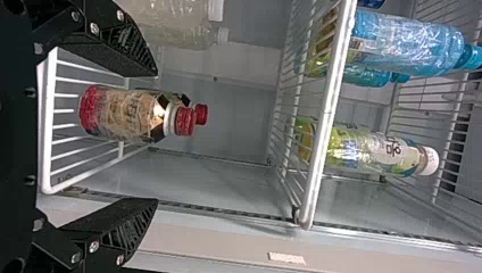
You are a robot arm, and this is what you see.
Is the measured width of the red cap located at x=184, y=122 below 36 mm?
[a] No
[b] Yes
b
Imagine sliding the bottle located at x=135, y=116 to where the red cap located at x=184, y=122 is: how far left/right, up/down and forward/back does it go, by the camera's axes?
[a] 54 mm left; 6 mm down; 18 mm forward
[b] 54 mm right; 6 mm down; 18 mm forward
b
